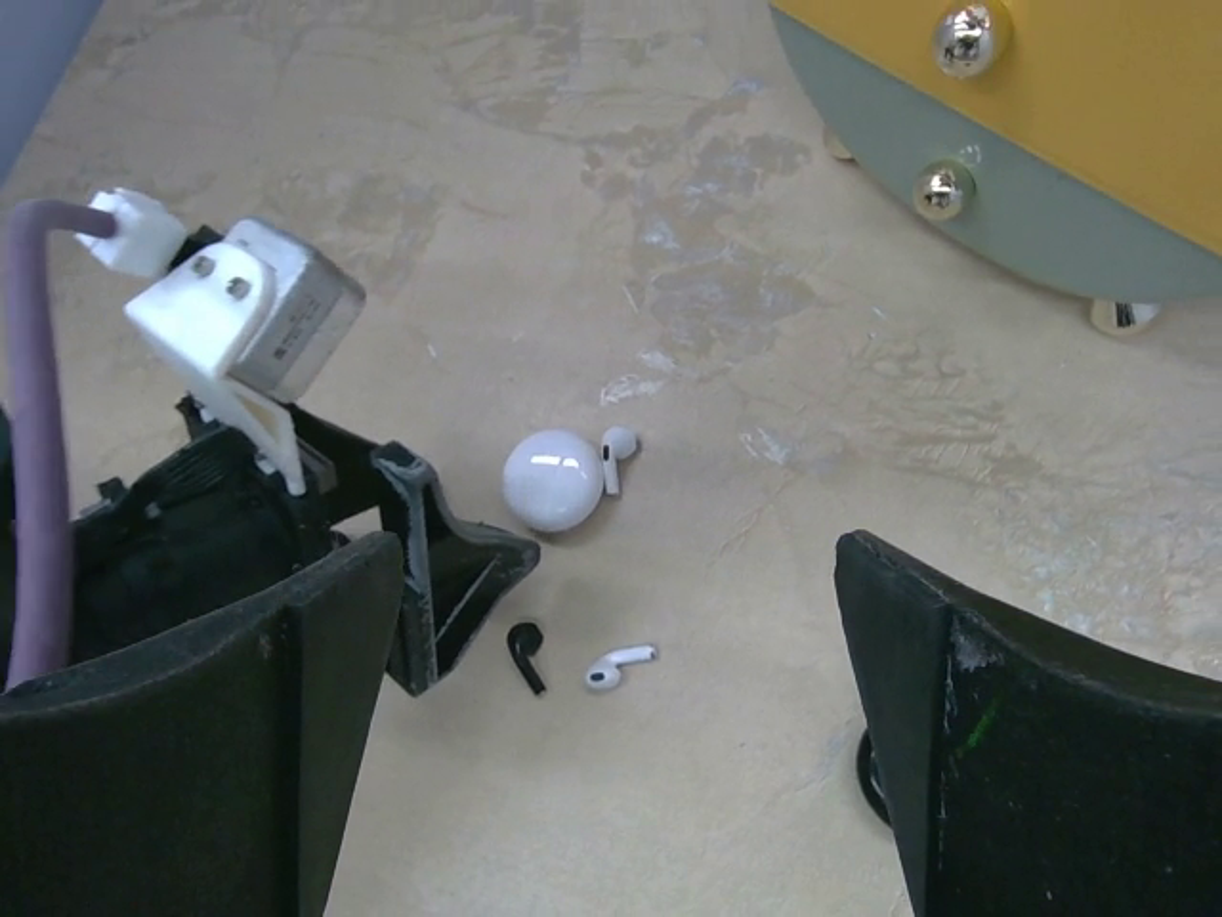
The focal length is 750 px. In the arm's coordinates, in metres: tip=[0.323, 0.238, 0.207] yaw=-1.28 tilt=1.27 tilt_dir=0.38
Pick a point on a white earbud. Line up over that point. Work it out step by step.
White earbud: at (604, 677)
Spot straight below the gripper: (743, 659)
Error right in the image ≈ -0.061 m
Error up in the image ≈ -0.007 m
Image right, in the arm's axes = (cos(yaw), sin(yaw)) = (cos(-1.28), sin(-1.28)) = (0.287, -0.958)
Image up, in the arm's axes = (-sin(yaw), cos(yaw)) = (0.958, 0.287)
Move = error right * image right + error up * image up = -0.061 * (0.287, -0.958) + (-0.007) * (0.958, 0.287) = (-0.024, 0.056) m
Target = tip + move = (0.323, 0.238) + (-0.024, 0.056) = (0.299, 0.294) m
Length of the move = sqrt((-0.024)^2 + 0.056^2) = 0.061 m
Lined up before the move (within 0.02 m)? 0.061 >= 0.02, so no
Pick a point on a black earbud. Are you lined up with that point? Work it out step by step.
Black earbud: at (524, 639)
Spot straight below the gripper: (743, 659)
Error right in the image ≈ -0.098 m
Error up in the image ≈ 0.012 m
Image right, in the arm's axes = (cos(yaw), sin(yaw)) = (cos(-1.28), sin(-1.28)) = (0.287, -0.958)
Image up, in the arm's axes = (-sin(yaw), cos(yaw)) = (0.958, 0.287)
Move = error right * image right + error up * image up = -0.098 * (0.287, -0.958) + 0.012 * (0.958, 0.287) = (-0.017, 0.097) m
Target = tip + move = (0.323, 0.238) + (-0.017, 0.097) = (0.306, 0.335) m
Length of the move = sqrt((-0.017)^2 + 0.097^2) = 0.098 m
Lined up (within 0.02 m)? 0.098 >= 0.02, so no
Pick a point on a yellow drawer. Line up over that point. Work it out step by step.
Yellow drawer: at (1104, 86)
Spot straight below the gripper: (743, 659)
Error right in the image ≈ 0.132 m
Error up in the image ≈ 0.141 m
Image right, in the arm's axes = (cos(yaw), sin(yaw)) = (cos(-1.28), sin(-1.28)) = (0.287, -0.958)
Image up, in the arm's axes = (-sin(yaw), cos(yaw)) = (0.958, 0.287)
Move = error right * image right + error up * image up = 0.132 * (0.287, -0.958) + 0.141 * (0.958, 0.287) = (0.173, -0.086) m
Target = tip + move = (0.323, 0.238) + (0.173, -0.086) = (0.496, 0.152) m
Length of the move = sqrt(0.173^2 + (-0.086)^2) = 0.193 m
Lined up before the move (within 0.02 m)? 0.193 >= 0.02, so no
